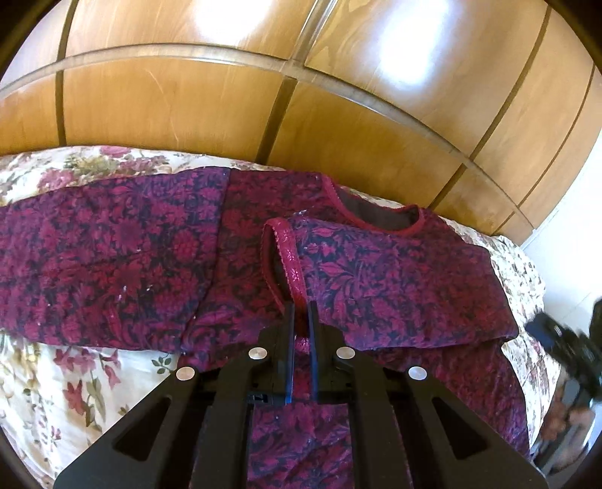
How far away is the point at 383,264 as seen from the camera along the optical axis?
213 mm

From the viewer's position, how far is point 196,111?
10.92 inches

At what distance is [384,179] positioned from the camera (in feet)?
1.395

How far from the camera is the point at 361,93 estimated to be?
0.289 meters

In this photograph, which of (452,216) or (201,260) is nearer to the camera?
(201,260)

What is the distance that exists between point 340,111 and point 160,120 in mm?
285

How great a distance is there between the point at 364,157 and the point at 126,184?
0.368 m

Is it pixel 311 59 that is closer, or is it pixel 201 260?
pixel 201 260

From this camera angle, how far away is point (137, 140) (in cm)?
28.2

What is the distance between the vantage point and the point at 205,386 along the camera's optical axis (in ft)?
0.214

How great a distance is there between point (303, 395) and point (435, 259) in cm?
22.8

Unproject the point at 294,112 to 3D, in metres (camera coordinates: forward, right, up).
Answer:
(0.307, -0.008, 0.211)

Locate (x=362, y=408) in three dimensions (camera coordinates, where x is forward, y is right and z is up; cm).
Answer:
(5.3, 1.7, -4.4)

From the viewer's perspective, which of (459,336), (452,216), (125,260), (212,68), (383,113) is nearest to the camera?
(125,260)

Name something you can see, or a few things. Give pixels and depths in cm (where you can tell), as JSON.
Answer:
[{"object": "cream bedspread", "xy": [87, 388]}, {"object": "maroon dress", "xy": [113, 256], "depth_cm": 13.1}]

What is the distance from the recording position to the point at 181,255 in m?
0.154

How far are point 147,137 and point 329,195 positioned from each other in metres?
0.308

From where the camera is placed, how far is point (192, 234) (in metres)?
0.167
